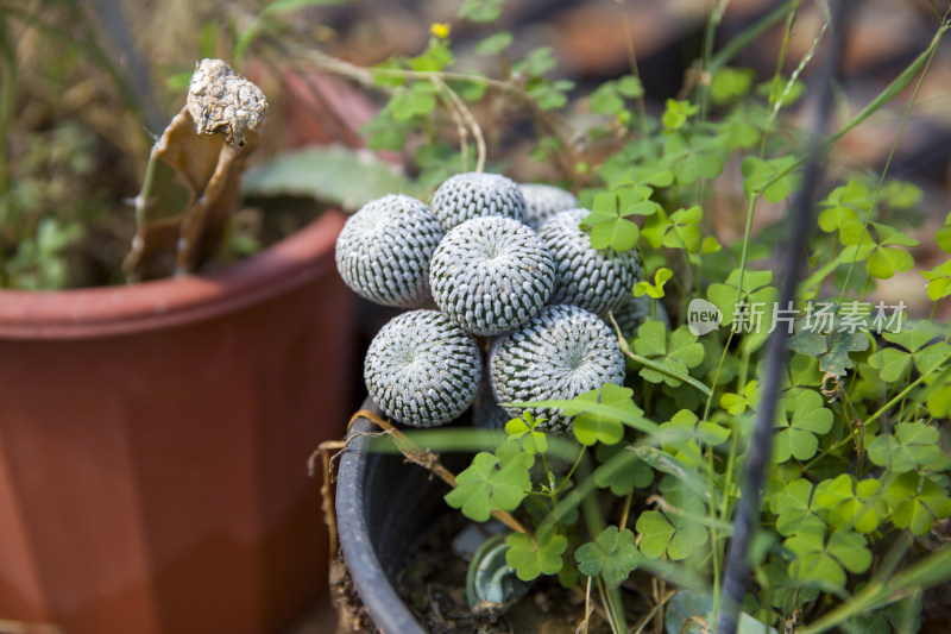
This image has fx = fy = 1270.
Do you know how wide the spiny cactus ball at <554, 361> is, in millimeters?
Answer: 31mm
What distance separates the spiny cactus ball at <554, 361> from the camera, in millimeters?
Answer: 301mm
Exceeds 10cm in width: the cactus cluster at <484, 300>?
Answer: no
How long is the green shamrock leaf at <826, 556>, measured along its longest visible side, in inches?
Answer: 0.7in
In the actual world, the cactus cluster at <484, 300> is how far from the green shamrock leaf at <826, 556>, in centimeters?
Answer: 9.5cm
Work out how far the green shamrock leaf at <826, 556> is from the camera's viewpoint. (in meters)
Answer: 0.275m
